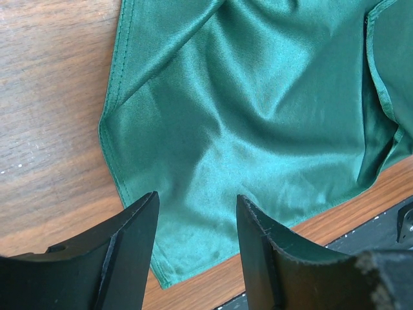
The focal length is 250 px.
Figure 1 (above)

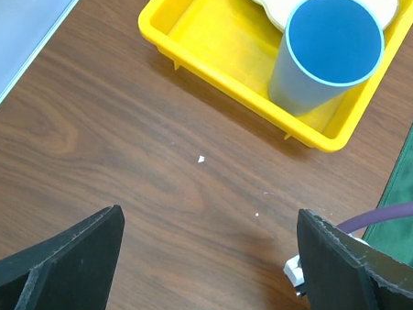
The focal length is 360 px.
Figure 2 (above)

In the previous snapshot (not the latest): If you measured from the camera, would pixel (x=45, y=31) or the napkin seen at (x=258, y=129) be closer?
pixel (x=45, y=31)
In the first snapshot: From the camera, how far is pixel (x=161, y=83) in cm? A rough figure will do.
17 centimeters
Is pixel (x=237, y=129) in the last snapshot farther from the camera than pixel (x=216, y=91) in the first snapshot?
yes
